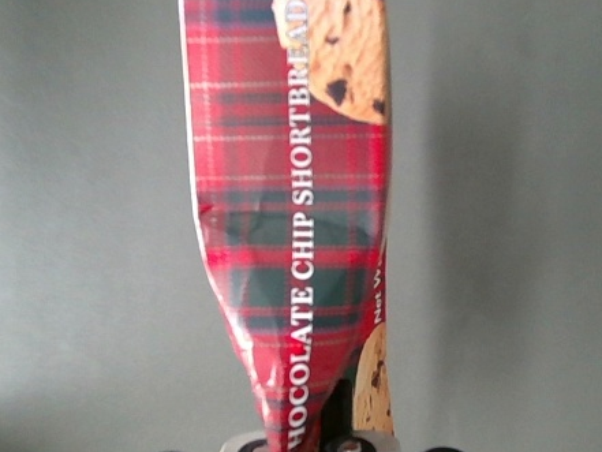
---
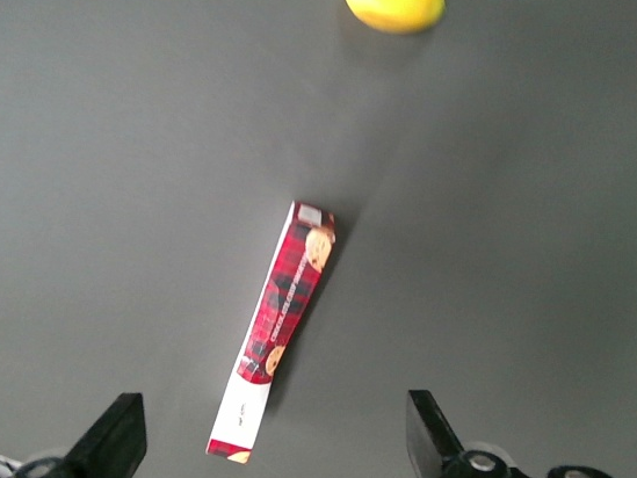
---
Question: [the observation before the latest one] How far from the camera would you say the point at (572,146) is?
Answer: Approx. 36.4 cm.

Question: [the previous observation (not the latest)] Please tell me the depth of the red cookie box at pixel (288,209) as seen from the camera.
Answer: Approx. 10.9 cm.

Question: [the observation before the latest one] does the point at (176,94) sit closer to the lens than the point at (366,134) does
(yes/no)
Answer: No.

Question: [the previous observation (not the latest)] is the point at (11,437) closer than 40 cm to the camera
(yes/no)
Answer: No.

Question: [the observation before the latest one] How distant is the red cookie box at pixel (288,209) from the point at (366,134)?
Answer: Approx. 2.2 cm.

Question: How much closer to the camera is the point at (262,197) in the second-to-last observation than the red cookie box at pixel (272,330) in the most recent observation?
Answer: 27.5 cm.

